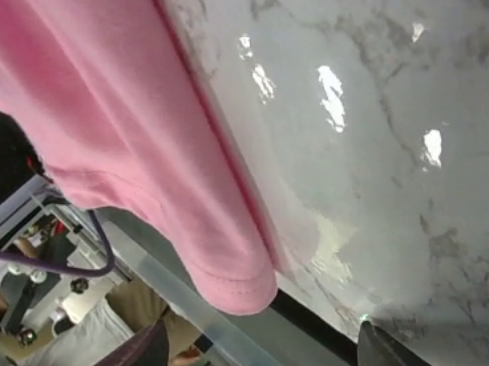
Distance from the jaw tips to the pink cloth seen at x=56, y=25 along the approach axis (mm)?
~15 millimetres

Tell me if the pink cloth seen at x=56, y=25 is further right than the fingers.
no

